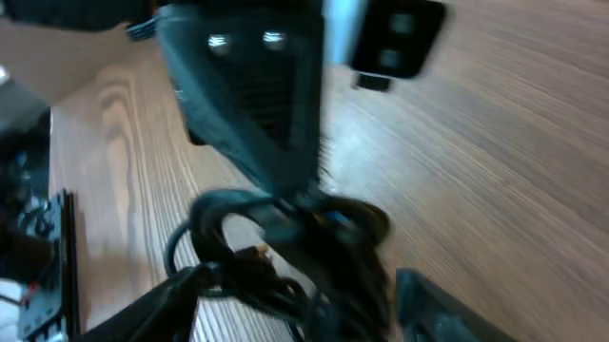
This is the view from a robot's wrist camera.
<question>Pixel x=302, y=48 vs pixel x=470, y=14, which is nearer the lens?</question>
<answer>pixel x=302, y=48</answer>
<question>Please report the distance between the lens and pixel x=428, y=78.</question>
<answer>15.1 inches</answer>
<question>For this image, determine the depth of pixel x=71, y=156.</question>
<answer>24.5 inches</answer>
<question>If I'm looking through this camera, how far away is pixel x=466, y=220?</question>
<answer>11.1 inches</answer>
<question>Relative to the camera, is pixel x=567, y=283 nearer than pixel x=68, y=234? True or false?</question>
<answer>true</answer>
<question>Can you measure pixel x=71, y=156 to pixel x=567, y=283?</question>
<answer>30.9 inches</answer>
